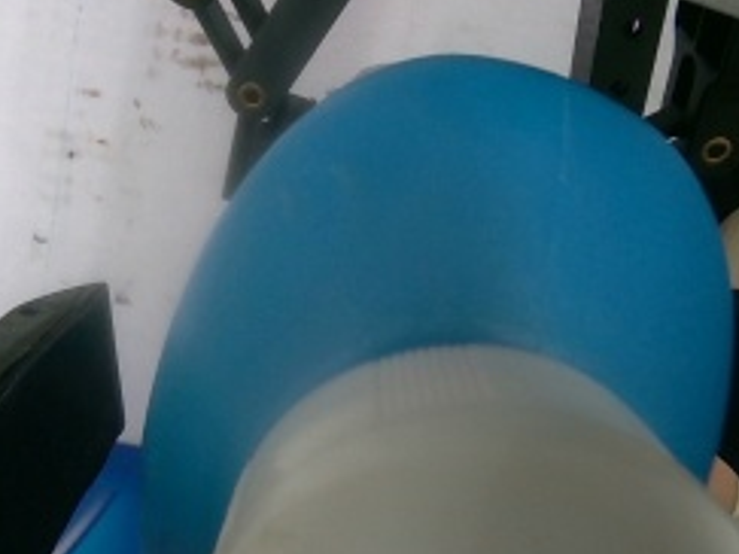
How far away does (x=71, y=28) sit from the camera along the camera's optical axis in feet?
1.016

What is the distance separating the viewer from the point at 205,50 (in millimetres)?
315

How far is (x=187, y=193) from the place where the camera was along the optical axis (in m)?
0.329

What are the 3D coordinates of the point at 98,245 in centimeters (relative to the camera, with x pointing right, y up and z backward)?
(-14.0, 1.6, -33.2)

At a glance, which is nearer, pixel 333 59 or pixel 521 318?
pixel 521 318

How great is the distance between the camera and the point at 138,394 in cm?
35.0

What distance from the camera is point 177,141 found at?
324 millimetres

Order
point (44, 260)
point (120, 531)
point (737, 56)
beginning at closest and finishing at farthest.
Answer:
1. point (737, 56)
2. point (120, 531)
3. point (44, 260)

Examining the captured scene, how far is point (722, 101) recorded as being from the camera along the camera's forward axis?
0.121 m

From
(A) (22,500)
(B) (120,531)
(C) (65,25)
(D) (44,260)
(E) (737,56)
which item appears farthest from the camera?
(D) (44,260)

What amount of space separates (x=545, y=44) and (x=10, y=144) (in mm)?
270

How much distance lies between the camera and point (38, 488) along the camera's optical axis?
75 mm

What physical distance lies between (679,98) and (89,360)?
0.118 metres

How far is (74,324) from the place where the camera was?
0.275 feet

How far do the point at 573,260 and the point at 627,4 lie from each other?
64 millimetres

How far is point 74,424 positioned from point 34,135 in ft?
0.929

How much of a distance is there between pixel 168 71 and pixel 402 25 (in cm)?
11.7

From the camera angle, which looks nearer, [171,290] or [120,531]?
[120,531]

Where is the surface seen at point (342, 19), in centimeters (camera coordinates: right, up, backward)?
(-1.4, 12.5, -31.6)

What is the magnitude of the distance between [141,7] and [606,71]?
0.260m

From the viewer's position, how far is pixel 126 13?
12.20 inches

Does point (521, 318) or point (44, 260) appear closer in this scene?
point (521, 318)

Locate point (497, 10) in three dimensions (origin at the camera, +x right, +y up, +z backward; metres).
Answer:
(0.062, 0.130, -0.321)
